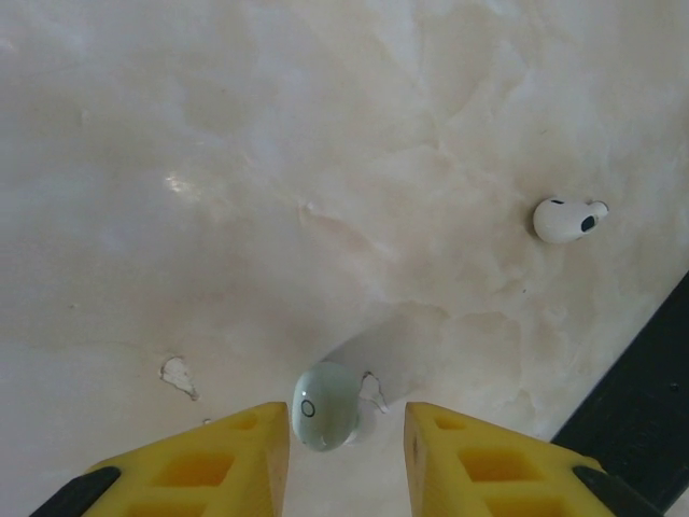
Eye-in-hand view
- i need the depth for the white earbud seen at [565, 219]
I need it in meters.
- 0.117 m.
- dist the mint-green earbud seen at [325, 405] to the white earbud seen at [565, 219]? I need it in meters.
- 0.082 m.
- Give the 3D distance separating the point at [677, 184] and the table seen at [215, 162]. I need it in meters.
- 0.170 m.
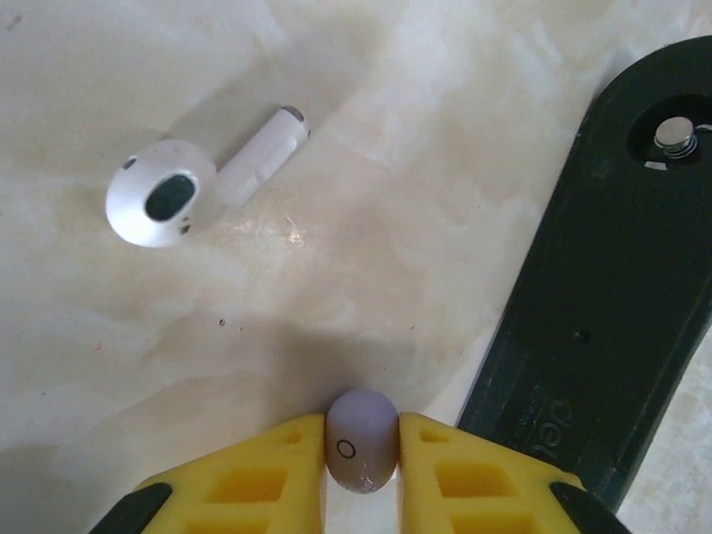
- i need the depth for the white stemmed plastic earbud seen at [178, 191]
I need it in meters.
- 0.052 m.
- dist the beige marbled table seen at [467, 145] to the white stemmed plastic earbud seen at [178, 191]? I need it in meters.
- 0.066 m.
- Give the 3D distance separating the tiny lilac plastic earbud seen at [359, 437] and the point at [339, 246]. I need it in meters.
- 0.036 m.
